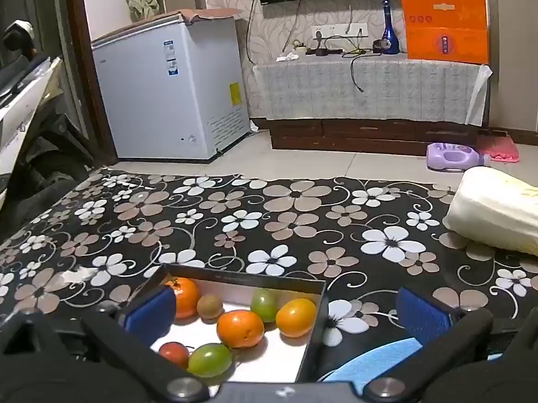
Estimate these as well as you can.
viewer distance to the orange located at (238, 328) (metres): 0.268
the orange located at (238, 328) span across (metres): 0.040
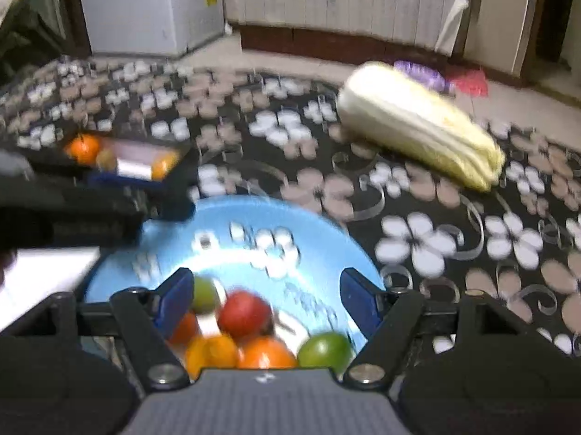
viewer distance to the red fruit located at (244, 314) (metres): 0.203
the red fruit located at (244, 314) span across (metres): 0.030
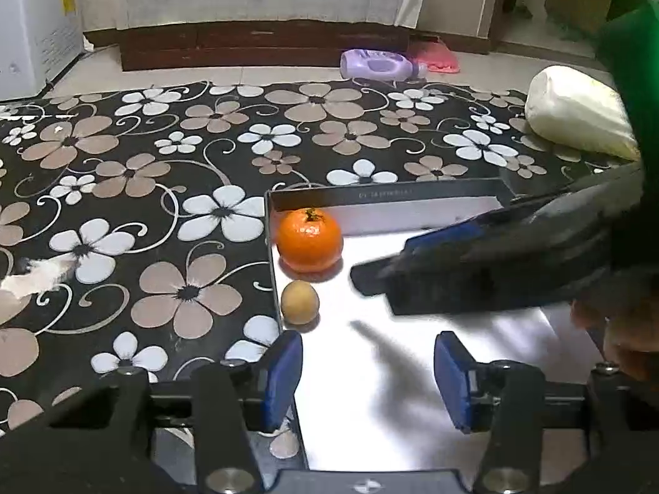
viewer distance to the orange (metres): 0.283
